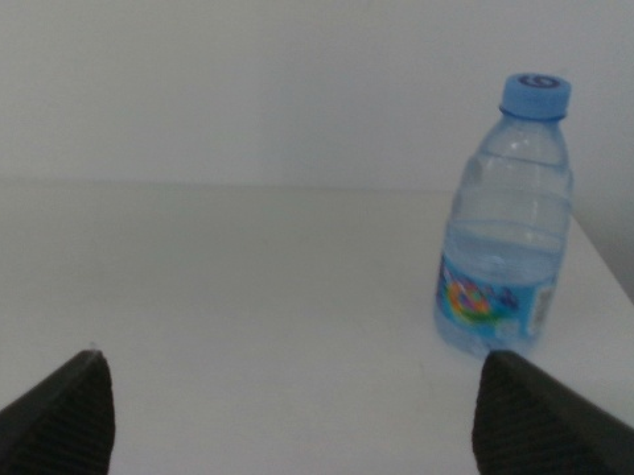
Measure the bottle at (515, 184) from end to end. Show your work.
Real size ≈ 16.7 cm
Opposite edges: (484, 355), (535, 75)
Apparent size = √((535 − 484)² + (355 − 75)²) = 285 px
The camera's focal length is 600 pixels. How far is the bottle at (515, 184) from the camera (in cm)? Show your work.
Distance from the camera = focal length × real size ÷ apparent size = 600 × 16.7 ÷ 285 = 35.2 cm
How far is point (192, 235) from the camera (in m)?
0.506
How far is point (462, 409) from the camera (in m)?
0.343
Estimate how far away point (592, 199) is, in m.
0.547
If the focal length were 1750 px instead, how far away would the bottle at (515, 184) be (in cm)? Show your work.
Distance from the camera = focal length × real size ÷ apparent size = 1750 × 16.7 ÷ 285 = 102.5 cm
